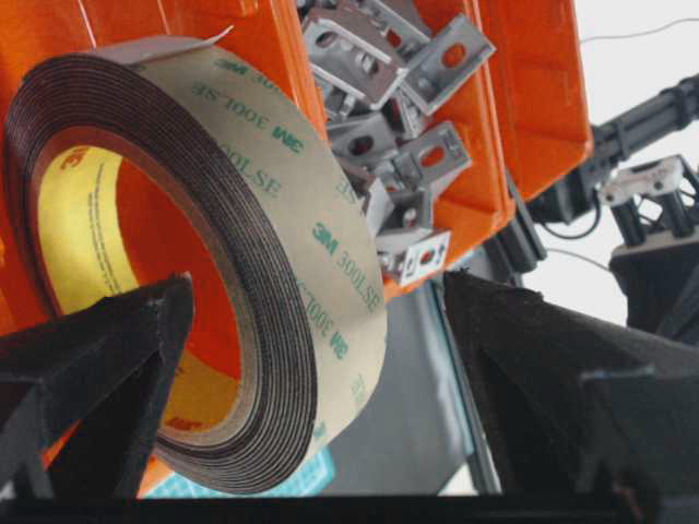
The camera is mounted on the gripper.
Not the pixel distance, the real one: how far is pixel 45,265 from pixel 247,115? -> 9.4 cm.
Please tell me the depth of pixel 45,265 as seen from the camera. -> 20.1 cm.
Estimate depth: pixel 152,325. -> 13.3 cm.
